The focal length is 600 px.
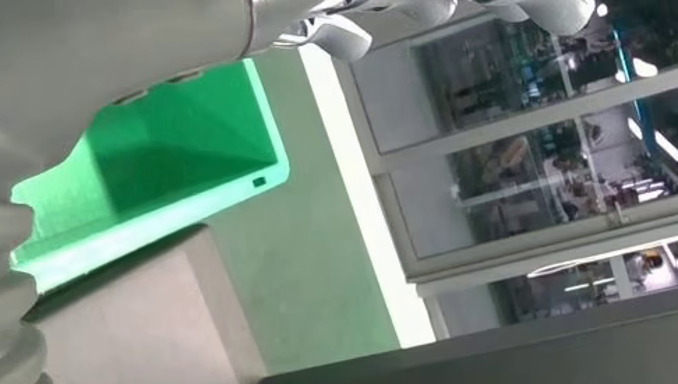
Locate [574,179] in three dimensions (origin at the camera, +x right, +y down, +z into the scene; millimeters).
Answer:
(1034, -54, 2520)

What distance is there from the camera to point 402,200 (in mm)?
2818

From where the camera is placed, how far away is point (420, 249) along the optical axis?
9.306 ft

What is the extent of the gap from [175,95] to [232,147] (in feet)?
0.22

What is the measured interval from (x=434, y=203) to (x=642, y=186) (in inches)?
36.46

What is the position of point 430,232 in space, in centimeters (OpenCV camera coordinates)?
(43.6, 19.0, 280.4)

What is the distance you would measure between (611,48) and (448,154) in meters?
0.84

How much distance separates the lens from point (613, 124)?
2407mm

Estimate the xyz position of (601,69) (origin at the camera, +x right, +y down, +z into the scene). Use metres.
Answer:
(1.103, -0.516, 2.375)

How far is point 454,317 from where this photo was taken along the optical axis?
2.93 meters

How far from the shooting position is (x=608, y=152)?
2439 millimetres

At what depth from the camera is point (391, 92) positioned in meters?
2.73

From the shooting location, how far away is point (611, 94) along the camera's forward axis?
93.33 inches

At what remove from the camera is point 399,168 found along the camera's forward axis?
2783mm

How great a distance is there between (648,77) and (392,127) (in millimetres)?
1130

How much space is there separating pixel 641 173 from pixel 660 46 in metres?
0.54

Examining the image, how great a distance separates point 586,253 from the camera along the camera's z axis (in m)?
2.49
